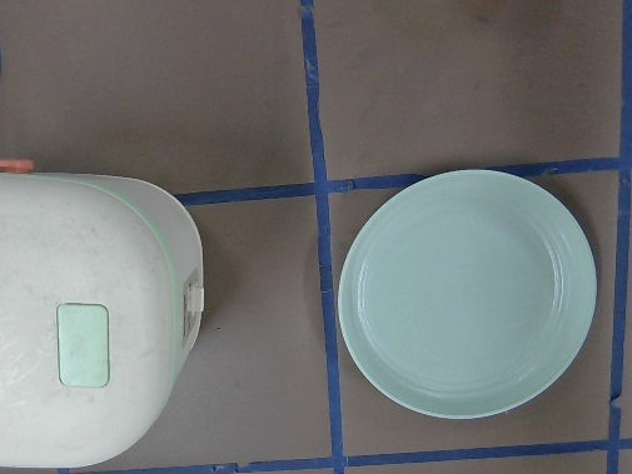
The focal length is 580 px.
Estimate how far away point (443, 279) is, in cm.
47.0
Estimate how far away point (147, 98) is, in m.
0.456
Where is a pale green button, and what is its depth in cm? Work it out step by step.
Pixel: (84, 367)
Edges: (83, 304), (83, 387)
Apparent size = 387 - 304 = 83 px
Physical size ≈ 4.4 cm
Distance = focal length × physical size / apparent size = 580 × 4.4 / 83 = 30.7 cm
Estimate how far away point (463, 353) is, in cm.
48.1
